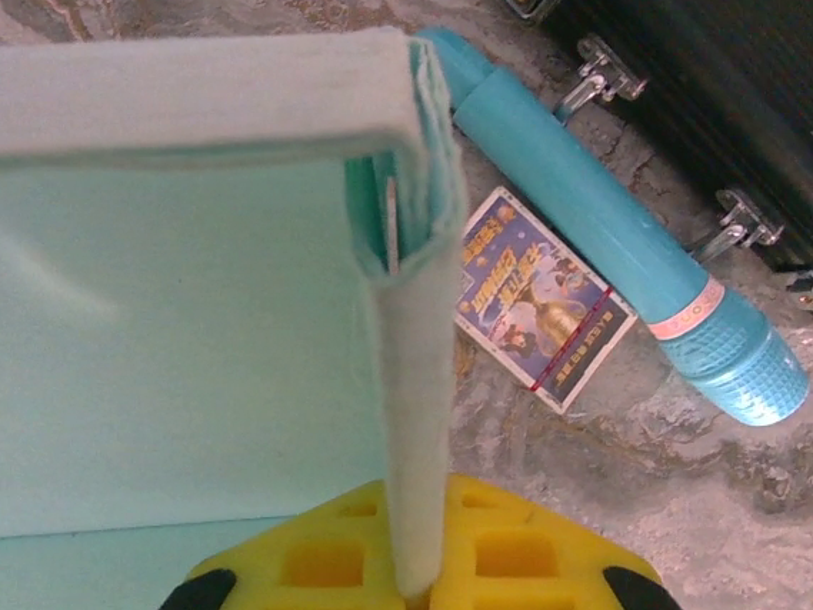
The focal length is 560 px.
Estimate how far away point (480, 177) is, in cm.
26.4
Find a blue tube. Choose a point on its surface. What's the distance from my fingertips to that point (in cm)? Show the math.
Where the fingertips would meet: pixel (418, 507), depth ≈ 9.3 cm
Blue tube: pixel (722, 345), depth ≈ 23.9 cm
Forward = object depth − fingertip depth = 23.9 − 9.3 = 14.6 cm
Right of the fingertips ≈ 13.3 cm
Down from the fingertips ≈ -1.4 cm
Straight-line distance = √(forward² + right² + down²) = √(14.6² + 13.3² + (-1.4)²) = 19.8 cm
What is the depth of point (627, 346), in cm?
27.5
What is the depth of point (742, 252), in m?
0.290
